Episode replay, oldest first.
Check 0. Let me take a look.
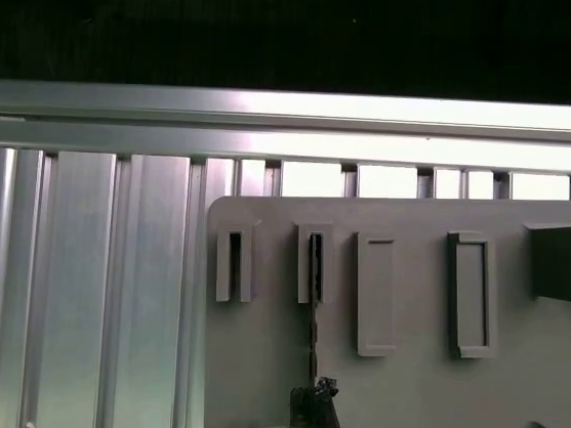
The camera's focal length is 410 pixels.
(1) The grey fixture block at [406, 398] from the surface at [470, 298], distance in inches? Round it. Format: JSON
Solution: {"estimate_in": 2}
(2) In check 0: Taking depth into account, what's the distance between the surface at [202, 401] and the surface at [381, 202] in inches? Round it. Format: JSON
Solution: {"estimate_in": 5}
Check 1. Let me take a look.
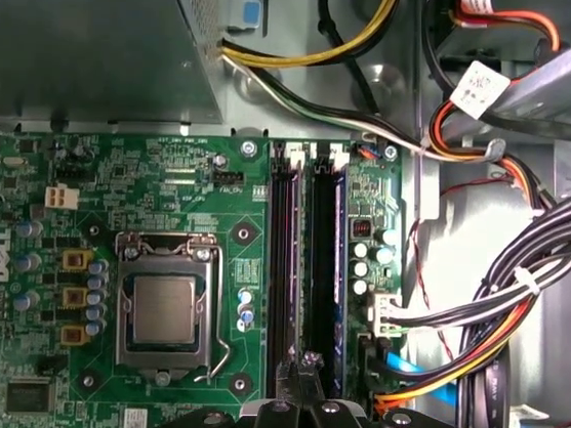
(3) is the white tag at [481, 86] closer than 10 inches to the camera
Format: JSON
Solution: {"estimate": true}
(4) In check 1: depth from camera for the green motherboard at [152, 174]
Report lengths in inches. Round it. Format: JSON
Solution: {"estimate_in": 8}
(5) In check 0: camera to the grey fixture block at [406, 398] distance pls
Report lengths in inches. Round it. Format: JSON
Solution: {"estimate_in": 7}
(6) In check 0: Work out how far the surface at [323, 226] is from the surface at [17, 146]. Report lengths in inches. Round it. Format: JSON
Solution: {"estimate_in": 6}
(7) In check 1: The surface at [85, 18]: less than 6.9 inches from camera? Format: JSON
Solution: {"estimate": true}
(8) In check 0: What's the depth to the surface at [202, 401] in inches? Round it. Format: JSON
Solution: {"estimate_in": 8}
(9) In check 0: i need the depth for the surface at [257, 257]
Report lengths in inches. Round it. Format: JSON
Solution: {"estimate_in": 8}
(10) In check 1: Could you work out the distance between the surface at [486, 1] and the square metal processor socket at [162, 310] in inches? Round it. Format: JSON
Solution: {"estimate_in": 7}
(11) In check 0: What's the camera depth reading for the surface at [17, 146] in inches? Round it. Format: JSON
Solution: {"estimate_in": 8}
